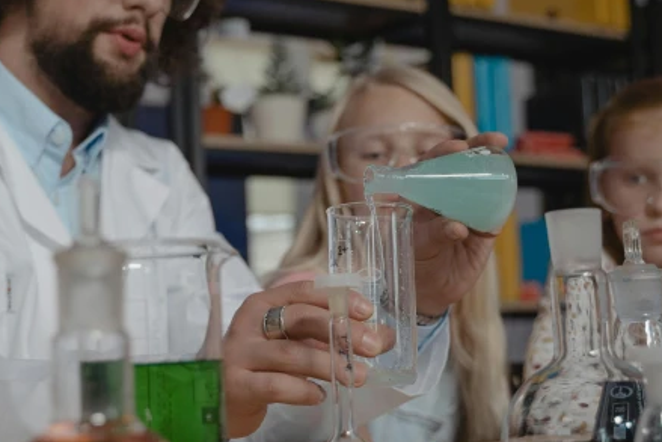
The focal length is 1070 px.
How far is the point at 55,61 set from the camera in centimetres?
201

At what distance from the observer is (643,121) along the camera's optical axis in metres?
2.24

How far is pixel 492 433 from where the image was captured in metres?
1.94

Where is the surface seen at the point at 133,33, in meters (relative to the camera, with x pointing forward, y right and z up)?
(2.04, -0.38, 0.36)

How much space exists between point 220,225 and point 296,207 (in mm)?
3132

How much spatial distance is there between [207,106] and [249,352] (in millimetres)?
2193

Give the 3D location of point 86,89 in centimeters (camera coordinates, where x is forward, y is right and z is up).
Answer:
(202, -47, 25)

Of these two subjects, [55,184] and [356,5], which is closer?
[55,184]

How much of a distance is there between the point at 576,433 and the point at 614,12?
3.35 m

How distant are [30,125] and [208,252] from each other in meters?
1.48

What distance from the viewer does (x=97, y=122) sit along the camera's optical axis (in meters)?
2.21

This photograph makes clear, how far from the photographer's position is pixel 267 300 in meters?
0.94

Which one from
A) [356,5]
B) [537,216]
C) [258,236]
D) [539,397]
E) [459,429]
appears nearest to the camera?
[539,397]

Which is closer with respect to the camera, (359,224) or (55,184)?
(359,224)

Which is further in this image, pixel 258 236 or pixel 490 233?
pixel 258 236

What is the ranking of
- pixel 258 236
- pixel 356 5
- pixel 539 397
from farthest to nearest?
pixel 258 236 > pixel 356 5 > pixel 539 397

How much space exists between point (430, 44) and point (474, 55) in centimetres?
51

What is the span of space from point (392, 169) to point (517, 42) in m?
2.91

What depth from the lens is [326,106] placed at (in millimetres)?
3390

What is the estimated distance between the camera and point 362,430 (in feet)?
3.05

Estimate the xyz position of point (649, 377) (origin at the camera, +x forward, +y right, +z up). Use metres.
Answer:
(0.68, 0.20, -0.10)

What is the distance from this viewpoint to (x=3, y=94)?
6.65ft

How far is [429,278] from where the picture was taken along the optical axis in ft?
4.27
